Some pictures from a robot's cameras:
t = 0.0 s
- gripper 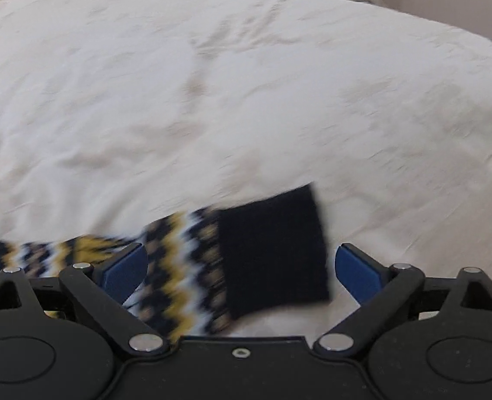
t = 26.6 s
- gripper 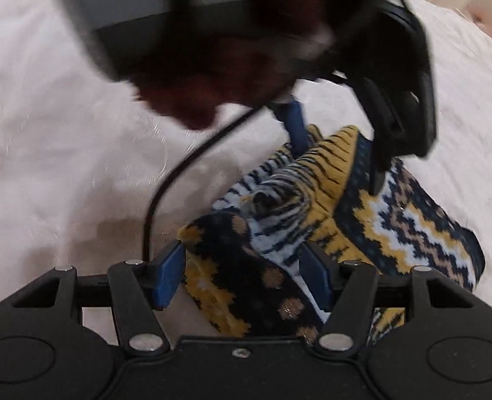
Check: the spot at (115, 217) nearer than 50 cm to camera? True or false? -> true
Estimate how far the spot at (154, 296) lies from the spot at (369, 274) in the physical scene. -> 6.5 cm
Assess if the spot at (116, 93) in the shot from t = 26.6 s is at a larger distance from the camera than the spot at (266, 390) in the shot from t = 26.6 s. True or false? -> true
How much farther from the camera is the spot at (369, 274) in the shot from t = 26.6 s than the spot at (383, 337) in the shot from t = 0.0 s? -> 3.1 cm
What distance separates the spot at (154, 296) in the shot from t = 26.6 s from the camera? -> 9.4 cm
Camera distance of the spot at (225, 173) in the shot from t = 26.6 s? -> 26.8 cm
